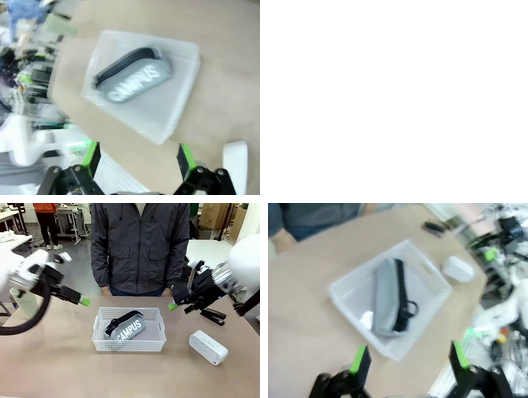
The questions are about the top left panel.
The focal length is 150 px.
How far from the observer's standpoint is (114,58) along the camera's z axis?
426 mm

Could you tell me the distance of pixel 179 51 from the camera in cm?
29.5

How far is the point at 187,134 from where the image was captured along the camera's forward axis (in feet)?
1.02

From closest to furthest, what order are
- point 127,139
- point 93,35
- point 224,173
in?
point 224,173
point 127,139
point 93,35

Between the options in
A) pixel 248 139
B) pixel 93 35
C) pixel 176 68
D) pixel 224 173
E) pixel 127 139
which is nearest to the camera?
pixel 224 173

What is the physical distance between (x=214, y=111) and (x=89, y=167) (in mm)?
272

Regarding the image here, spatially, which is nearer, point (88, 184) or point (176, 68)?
point (88, 184)

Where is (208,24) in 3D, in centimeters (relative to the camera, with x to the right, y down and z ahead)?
(19.4, -18.7, 28.5)

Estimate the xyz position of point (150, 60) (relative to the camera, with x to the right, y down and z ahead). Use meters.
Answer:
(0.045, -0.079, 0.274)

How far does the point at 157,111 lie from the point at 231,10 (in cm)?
31.8

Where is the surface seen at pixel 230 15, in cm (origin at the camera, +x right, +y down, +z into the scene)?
(24.0, -20.3, 24.3)

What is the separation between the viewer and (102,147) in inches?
18.15

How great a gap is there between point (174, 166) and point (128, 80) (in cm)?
22.7

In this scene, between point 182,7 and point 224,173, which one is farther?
point 182,7

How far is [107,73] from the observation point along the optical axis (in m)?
0.33

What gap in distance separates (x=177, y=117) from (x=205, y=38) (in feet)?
0.65

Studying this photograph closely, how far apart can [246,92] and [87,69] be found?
501 mm

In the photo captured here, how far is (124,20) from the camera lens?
17.71 inches

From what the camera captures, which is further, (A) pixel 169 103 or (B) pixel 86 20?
(B) pixel 86 20

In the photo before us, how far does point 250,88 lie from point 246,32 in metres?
0.13

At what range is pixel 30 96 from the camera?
5.019 ft

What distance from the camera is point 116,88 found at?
0.33 meters

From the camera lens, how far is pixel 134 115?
0.37 m
